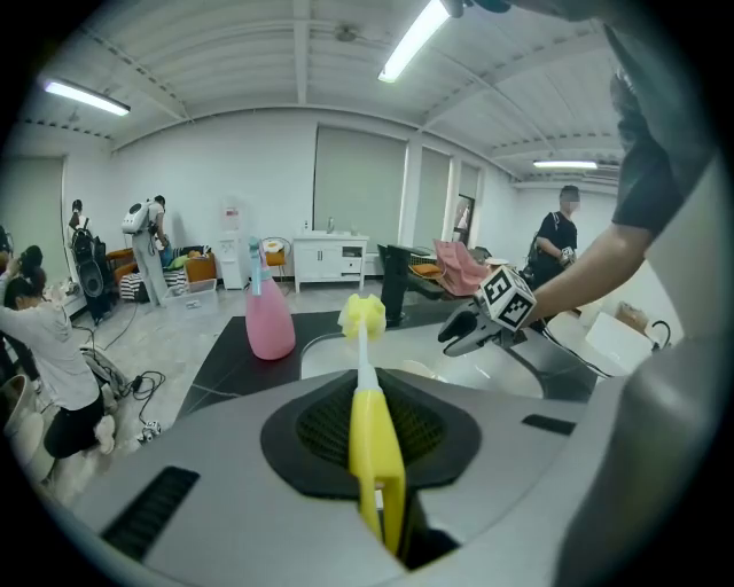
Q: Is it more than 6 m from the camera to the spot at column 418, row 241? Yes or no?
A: No
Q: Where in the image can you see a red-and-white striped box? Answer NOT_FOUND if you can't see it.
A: NOT_FOUND
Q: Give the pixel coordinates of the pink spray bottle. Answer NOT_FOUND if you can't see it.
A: column 270, row 325
